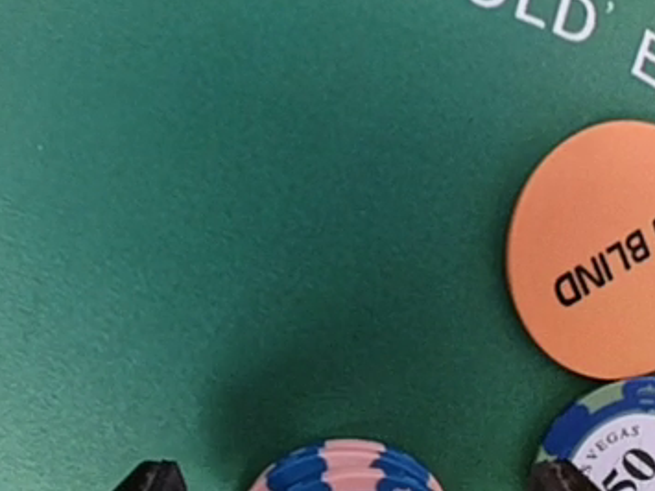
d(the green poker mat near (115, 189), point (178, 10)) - 3 cm.
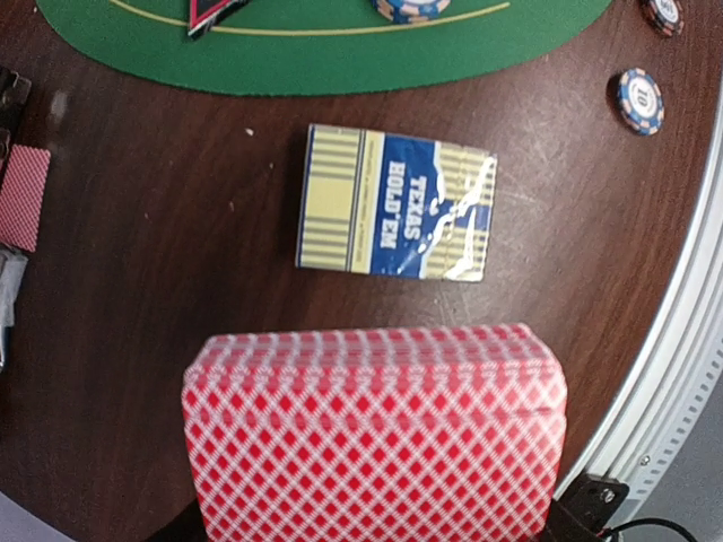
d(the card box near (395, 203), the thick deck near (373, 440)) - 13 cm.
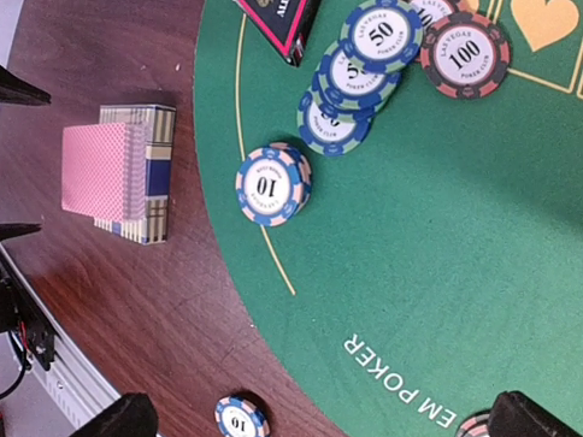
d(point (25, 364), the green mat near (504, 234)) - 56 cm.
